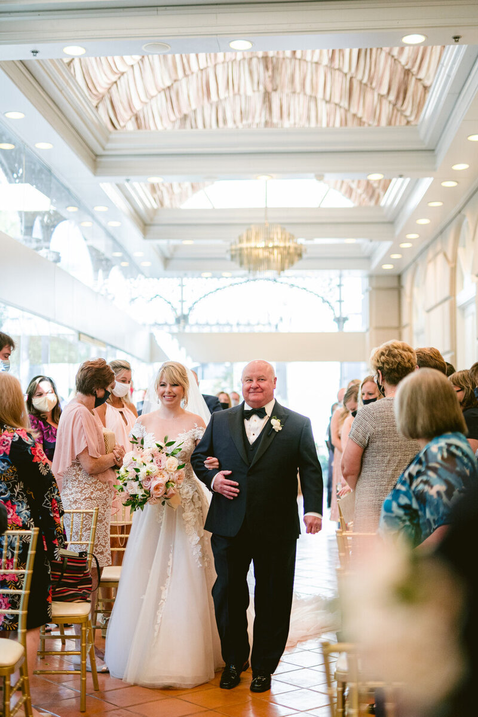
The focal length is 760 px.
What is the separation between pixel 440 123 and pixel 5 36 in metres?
4.77

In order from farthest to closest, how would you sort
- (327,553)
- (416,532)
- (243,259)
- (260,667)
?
(243,259) → (327,553) → (260,667) → (416,532)

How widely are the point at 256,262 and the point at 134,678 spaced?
7929 millimetres

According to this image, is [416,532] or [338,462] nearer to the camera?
[416,532]

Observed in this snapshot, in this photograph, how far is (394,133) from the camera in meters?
9.29

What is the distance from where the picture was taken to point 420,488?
2295mm

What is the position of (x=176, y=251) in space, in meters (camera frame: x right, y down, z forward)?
(-1.29, -2.22, 15.77)

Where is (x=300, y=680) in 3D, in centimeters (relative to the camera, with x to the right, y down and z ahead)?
(37, 195, 461)

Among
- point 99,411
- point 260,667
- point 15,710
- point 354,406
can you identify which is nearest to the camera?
point 15,710

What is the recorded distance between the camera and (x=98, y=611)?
5320mm

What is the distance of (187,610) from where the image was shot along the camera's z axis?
4492 mm

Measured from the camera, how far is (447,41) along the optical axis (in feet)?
20.8

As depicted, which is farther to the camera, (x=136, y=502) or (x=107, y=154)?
(x=107, y=154)

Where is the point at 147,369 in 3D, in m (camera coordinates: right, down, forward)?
(-2.02, 0.24, 16.83)

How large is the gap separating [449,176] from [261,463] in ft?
20.9

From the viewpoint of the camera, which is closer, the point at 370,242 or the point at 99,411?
the point at 99,411

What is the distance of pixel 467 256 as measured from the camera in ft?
35.3

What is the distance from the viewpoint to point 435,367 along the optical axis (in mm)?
4508

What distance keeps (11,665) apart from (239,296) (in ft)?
47.4

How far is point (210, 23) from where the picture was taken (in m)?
6.19

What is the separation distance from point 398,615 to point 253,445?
3.07 meters

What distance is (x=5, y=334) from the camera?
18.2ft

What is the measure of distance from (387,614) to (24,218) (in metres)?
7.94
